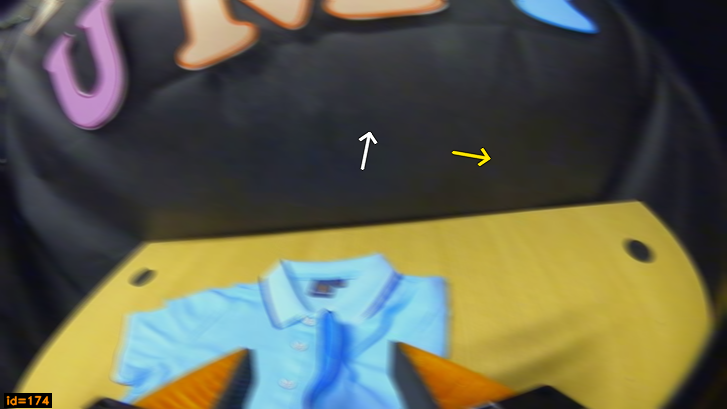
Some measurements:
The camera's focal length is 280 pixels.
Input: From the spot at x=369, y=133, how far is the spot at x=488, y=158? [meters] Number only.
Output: 0.168
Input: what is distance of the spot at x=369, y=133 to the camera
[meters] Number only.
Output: 0.345
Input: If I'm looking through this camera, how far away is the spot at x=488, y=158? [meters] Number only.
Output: 0.355
